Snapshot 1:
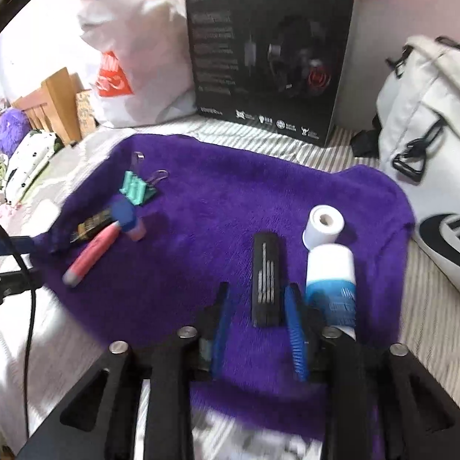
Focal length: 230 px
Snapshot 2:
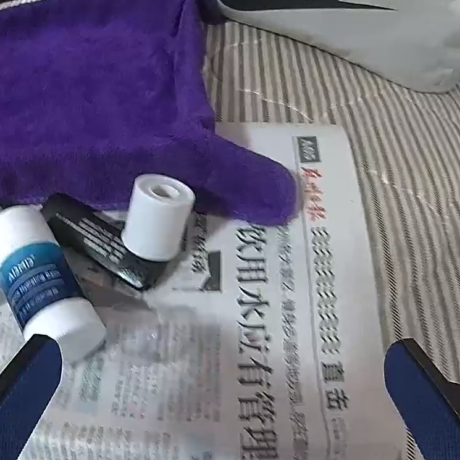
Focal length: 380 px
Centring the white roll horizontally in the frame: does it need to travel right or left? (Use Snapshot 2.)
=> right
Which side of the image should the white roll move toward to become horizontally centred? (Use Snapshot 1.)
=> left
